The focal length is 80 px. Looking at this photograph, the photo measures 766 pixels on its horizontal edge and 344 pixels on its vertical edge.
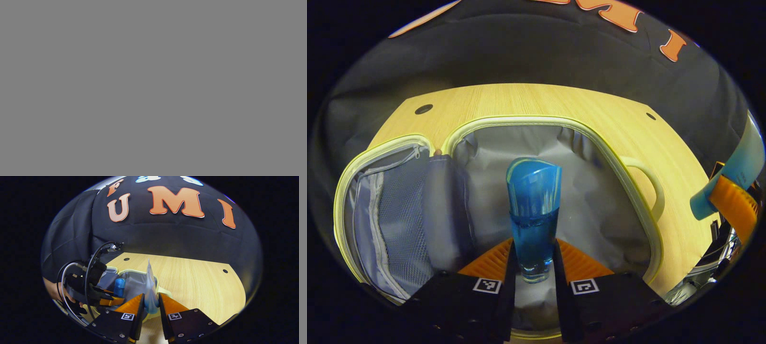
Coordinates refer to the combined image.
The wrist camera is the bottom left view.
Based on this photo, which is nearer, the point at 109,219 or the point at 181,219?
the point at 181,219

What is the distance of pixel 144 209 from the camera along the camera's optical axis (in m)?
0.395

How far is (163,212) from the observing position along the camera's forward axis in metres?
0.380

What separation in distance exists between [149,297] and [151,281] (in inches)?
1.26

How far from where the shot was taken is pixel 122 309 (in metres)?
0.080

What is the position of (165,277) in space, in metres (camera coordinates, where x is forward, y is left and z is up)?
(0.416, -0.087, -0.096)

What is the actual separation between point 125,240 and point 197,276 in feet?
2.159

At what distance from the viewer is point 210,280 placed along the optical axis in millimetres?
336

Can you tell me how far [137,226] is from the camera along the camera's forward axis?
1.646ft

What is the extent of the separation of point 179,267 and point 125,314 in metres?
0.483

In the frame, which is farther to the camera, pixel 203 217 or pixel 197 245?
pixel 197 245

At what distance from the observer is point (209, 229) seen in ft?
1.094

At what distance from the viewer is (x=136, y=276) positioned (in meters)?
0.391

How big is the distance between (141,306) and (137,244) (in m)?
0.592

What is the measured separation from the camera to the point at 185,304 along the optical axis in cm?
24.7

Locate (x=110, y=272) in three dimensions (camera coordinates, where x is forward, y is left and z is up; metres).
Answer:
(0.397, 0.238, -0.068)

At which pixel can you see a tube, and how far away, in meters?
[150,290], 0.114 meters

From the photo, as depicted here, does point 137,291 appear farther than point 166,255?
No
